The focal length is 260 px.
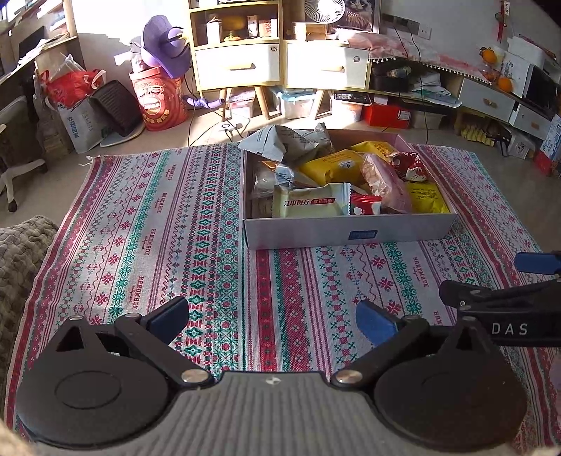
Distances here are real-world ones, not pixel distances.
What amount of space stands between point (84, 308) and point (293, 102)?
3.934 feet

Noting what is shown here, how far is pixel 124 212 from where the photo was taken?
333 millimetres

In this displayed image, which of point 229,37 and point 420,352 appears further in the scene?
point 229,37

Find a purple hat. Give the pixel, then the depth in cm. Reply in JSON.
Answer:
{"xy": [156, 44], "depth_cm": 82.1}

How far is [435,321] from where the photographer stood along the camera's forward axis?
217 mm

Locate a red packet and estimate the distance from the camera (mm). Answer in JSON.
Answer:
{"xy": [410, 167], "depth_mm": 278}

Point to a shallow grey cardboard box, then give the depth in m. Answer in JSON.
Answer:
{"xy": [347, 233], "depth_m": 0.267}

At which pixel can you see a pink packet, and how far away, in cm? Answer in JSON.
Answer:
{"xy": [386, 184], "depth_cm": 25.5}

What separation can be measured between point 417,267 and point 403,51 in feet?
3.744

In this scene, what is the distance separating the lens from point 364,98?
106.2 cm

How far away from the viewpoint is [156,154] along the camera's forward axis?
421 millimetres

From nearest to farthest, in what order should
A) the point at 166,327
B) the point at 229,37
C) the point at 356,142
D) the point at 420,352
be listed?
the point at 420,352, the point at 166,327, the point at 356,142, the point at 229,37

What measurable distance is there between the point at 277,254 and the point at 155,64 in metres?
1.177

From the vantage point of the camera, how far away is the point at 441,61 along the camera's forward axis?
83.6 cm

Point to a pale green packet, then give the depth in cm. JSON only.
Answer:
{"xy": [310, 205], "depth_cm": 27.6}

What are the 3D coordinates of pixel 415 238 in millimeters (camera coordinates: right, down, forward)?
(172, -2, 282)

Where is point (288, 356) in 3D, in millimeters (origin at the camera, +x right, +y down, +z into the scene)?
(14, 101, 213)

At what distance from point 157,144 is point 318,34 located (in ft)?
2.904

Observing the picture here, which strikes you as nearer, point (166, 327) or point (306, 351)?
point (166, 327)

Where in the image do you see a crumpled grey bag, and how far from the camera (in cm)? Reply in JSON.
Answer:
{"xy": [288, 140], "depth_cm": 31.8}

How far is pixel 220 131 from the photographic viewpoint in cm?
111.5

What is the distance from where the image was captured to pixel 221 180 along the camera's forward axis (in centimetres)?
36.8

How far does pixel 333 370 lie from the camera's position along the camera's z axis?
0.649ft
